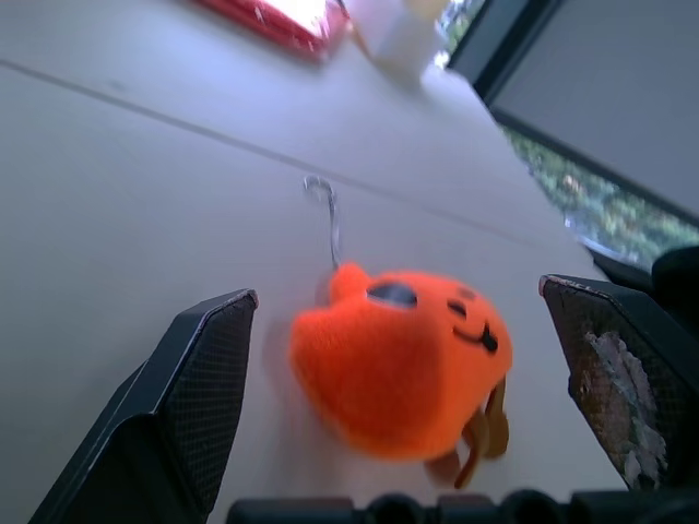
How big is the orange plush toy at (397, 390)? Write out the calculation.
Real size: about 6.5 cm
Endpoints: (373, 455), (441, 277)
Size in pixels = sqrt((441 - 373)^2 + (455 - 277)^2) = 191 px
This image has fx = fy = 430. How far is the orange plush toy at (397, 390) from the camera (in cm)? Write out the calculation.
Depth = focal length * real size / size in pixels = 430 * 6.5 / 191 = 14.6 cm
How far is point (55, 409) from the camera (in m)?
0.111
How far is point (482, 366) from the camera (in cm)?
14.9
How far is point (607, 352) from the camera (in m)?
0.076
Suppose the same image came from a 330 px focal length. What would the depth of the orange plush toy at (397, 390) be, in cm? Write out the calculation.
Depth = focal length * real size / size in pixels = 330 * 6.5 / 191 = 11.2 cm
